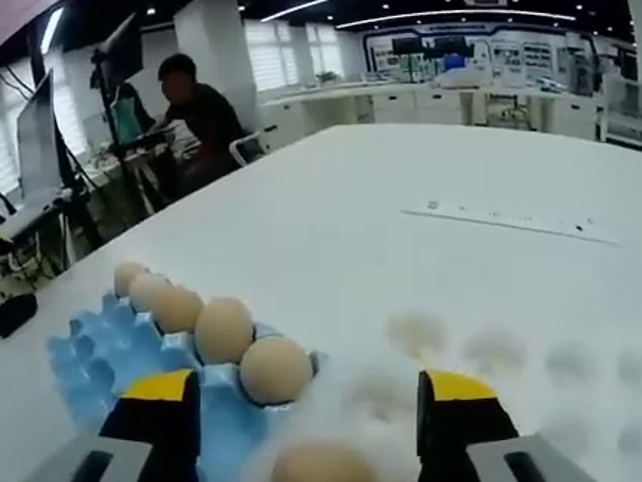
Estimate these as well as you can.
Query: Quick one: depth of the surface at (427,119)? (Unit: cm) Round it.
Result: 230 cm
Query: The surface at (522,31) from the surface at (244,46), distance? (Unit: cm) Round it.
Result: 540 cm
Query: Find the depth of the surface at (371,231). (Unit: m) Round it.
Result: 0.35 m
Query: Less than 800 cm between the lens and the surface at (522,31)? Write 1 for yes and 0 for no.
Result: 1
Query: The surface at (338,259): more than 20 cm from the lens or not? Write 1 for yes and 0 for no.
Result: 1
